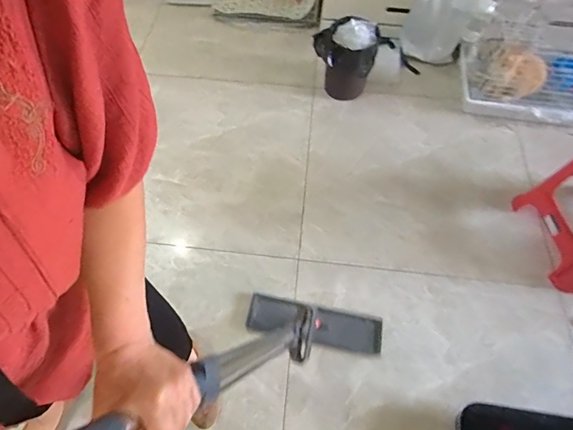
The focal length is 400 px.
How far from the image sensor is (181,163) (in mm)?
1454

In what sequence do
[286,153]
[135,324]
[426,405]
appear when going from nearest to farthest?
[135,324] < [426,405] < [286,153]

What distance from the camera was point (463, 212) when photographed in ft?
4.433

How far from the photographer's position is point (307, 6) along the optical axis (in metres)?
1.778

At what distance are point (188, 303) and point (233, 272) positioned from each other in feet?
0.546

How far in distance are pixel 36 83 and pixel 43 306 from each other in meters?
0.144

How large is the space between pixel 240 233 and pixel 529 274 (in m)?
0.897

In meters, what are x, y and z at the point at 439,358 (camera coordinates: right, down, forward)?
(0.416, 0.390, 1.104)

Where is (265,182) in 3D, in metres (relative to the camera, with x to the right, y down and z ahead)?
(-0.077, -0.115, 1.412)

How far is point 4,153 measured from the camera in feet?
0.621

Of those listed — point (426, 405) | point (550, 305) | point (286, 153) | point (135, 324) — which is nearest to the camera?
point (135, 324)

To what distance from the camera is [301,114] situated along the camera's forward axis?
1569mm

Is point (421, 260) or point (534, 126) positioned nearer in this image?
point (421, 260)

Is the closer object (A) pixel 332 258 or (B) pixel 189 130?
(A) pixel 332 258

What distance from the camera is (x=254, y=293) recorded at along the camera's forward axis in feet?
3.866

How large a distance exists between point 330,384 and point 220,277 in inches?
17.25

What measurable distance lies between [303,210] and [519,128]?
921mm

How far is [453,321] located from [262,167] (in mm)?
794

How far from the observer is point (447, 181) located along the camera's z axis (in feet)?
4.576

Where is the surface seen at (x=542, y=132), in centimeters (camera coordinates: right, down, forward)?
(96.1, -30.9, 154.1)

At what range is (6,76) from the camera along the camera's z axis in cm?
17.6

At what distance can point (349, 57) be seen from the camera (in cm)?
140.8
